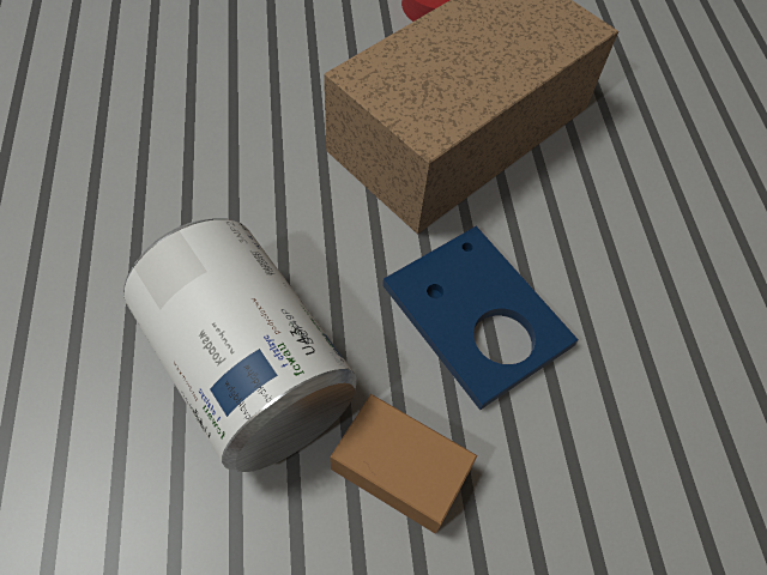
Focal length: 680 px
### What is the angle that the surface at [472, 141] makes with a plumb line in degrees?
1

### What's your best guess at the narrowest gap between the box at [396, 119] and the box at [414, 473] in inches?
5

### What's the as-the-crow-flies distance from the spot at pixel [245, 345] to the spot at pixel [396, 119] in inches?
6

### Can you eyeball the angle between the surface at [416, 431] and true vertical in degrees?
90

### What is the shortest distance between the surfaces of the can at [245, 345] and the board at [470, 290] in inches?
2

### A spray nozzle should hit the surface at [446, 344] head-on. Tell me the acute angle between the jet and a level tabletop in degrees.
89

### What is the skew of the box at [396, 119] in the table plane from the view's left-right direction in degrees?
42

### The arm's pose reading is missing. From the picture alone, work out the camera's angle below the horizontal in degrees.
60

